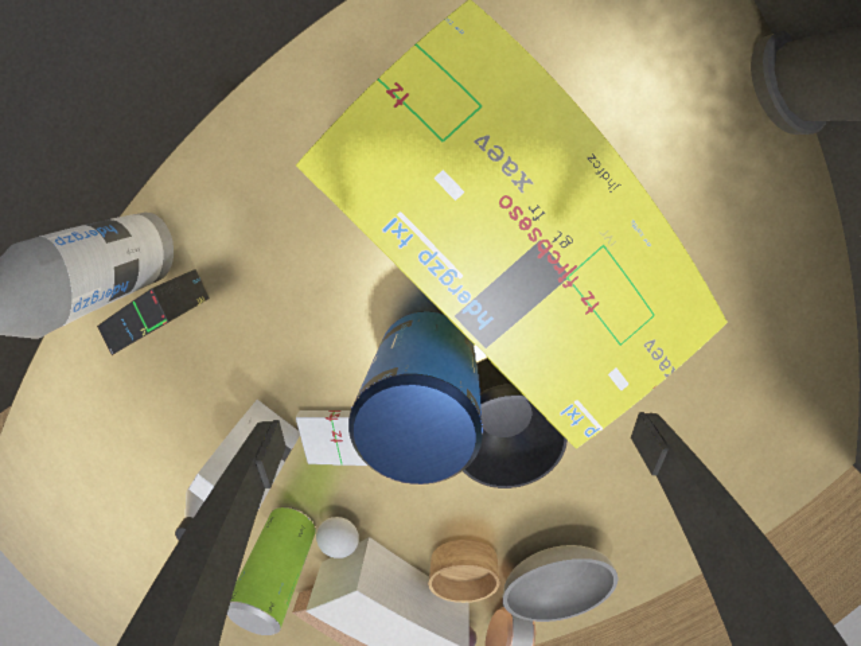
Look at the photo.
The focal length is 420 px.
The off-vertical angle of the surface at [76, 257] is 0°.
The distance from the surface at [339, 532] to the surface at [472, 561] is 133 mm.
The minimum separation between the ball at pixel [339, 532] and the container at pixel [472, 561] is 80 mm.
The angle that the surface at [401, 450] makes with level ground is 0°.
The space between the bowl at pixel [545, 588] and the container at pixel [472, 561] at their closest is 7 mm.
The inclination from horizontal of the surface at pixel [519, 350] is 0°.
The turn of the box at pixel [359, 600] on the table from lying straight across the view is 47°.
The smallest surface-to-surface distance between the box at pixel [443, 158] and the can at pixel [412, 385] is 16 mm.
